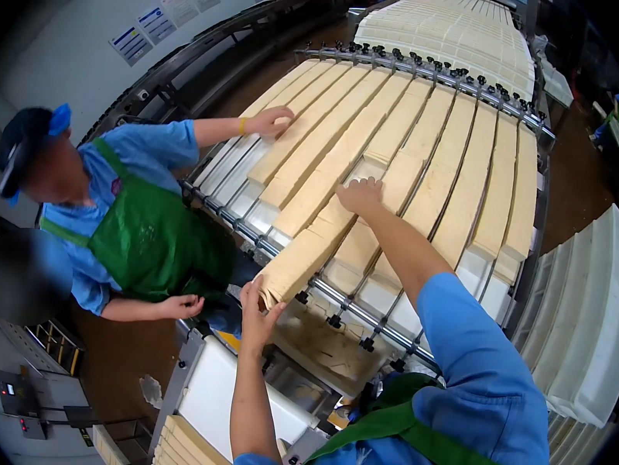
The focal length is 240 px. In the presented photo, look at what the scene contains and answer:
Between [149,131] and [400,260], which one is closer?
[400,260]

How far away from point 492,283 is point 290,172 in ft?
2.04

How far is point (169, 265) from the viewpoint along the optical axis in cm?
58.6

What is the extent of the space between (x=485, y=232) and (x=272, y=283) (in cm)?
50.9

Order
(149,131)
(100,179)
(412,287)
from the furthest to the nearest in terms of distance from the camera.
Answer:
1. (149,131)
2. (100,179)
3. (412,287)

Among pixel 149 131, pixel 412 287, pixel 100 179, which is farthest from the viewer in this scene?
pixel 149 131

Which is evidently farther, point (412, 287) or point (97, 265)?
point (97, 265)

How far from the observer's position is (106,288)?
0.47 meters

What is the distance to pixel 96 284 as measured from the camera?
17.37 inches

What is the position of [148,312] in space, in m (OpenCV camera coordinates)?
(-0.429, 0.210, 0.502)

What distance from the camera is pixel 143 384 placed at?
1639 mm

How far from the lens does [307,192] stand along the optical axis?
25.07 inches

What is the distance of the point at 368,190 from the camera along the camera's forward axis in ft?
1.79

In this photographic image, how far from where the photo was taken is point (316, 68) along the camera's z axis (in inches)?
34.81

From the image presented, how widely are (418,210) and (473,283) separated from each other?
0.759 ft

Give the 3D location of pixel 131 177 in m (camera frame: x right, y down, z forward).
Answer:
(-0.460, -0.150, 0.479)

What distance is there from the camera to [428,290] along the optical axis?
0.29 m

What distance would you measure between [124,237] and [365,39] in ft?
5.25

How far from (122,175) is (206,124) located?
32.1cm

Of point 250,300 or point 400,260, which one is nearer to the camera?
point 400,260

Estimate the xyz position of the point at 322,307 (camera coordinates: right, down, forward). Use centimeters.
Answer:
(7.6, 41.3, 126.9)

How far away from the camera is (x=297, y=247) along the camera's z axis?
54.1 centimetres

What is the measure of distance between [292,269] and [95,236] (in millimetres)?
494
